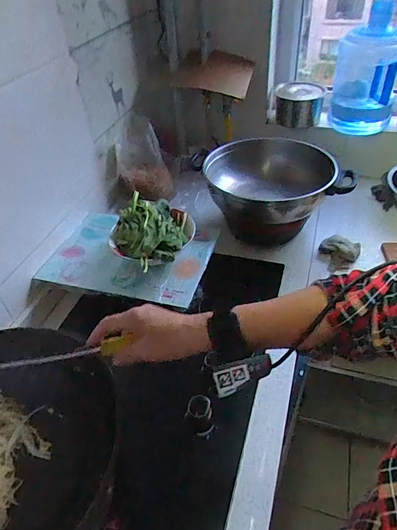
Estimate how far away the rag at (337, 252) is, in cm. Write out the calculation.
Edge pixels: (318, 251), (361, 251)
Physical size ~ 10.4 cm
Size in pixels = 361 - 318 = 43 px
Focal length ~ 390 px
Depth = focal length * physical size / size in pixels = 390 * 10.4 / 43 = 94.3 cm
